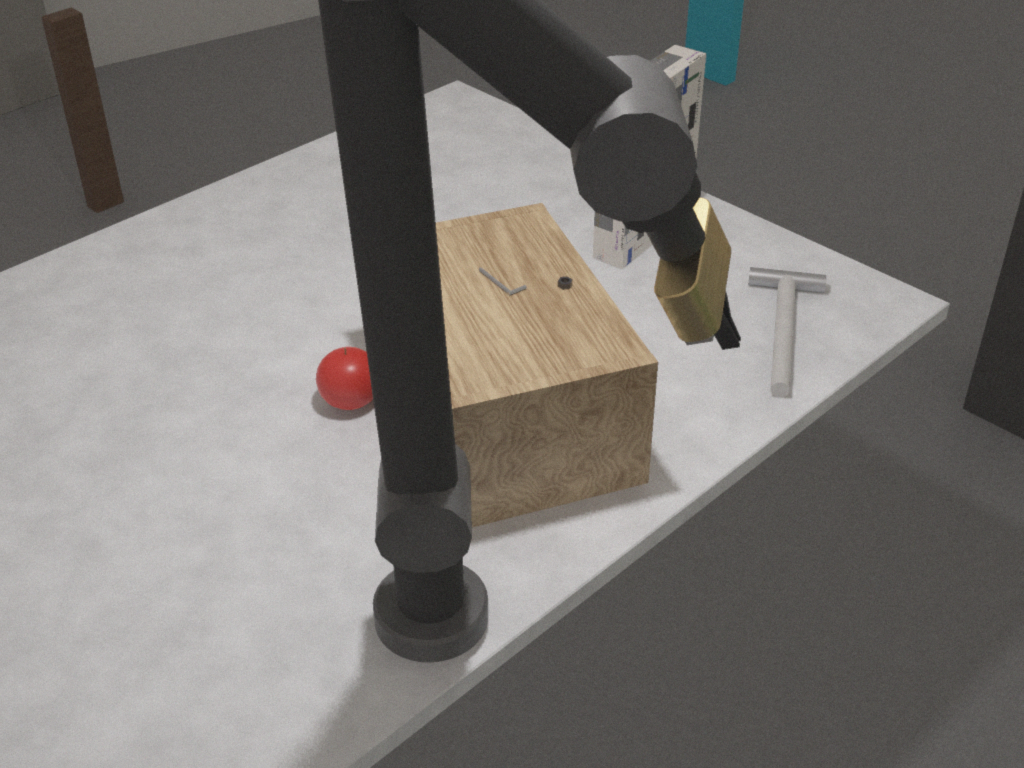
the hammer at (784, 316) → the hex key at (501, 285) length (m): 0.45
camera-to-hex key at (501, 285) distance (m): 1.55
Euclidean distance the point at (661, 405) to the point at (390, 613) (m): 0.50
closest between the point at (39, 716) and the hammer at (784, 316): point at (39, 716)
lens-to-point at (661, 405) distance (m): 1.67
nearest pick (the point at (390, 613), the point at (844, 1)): point at (390, 613)
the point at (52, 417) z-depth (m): 1.66
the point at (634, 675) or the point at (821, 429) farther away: point at (821, 429)
